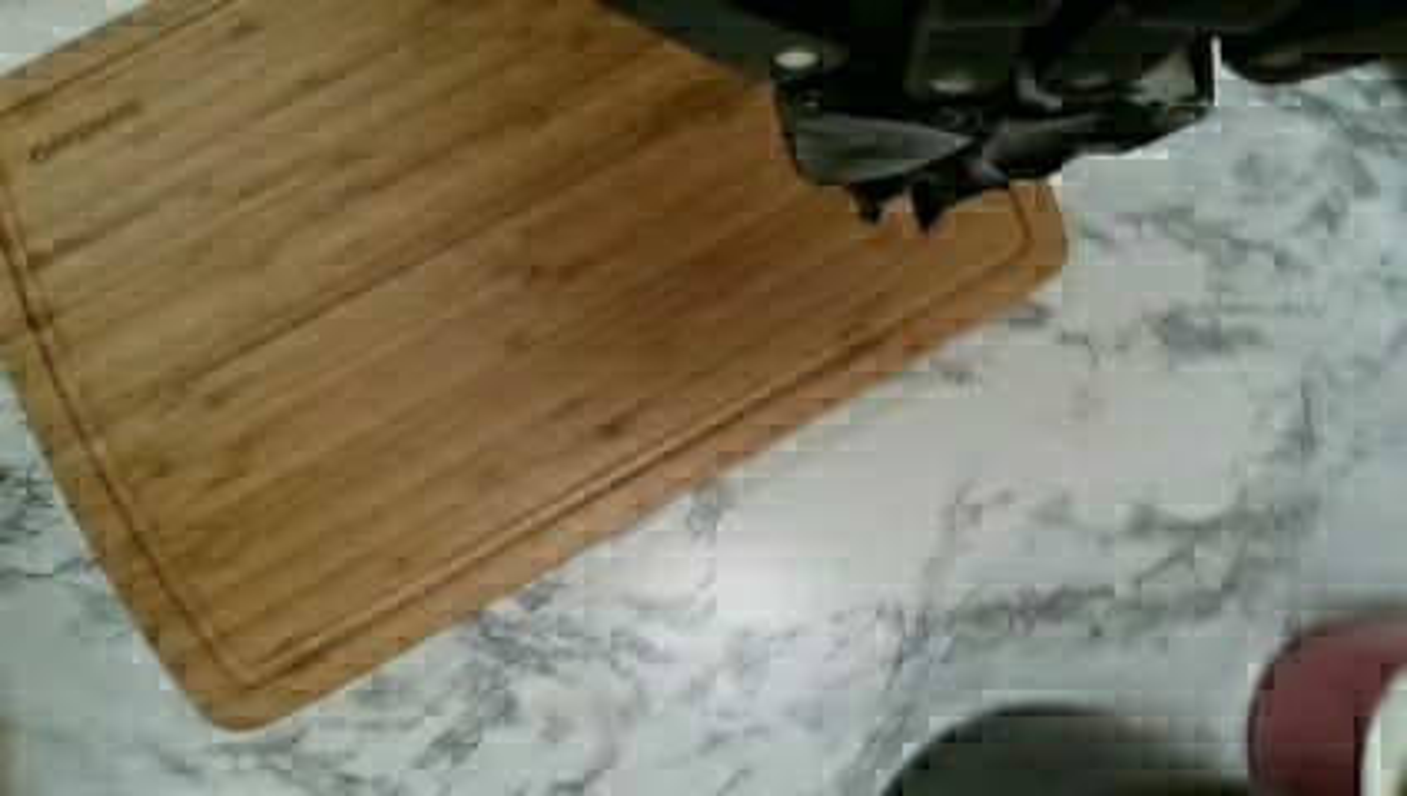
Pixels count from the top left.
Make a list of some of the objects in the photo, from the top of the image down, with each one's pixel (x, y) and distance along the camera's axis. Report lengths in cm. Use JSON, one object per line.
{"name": "wooden cutting board", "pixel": [330, 330], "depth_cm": 42.1}
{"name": "red bowl", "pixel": [1312, 711], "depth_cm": 40.4}

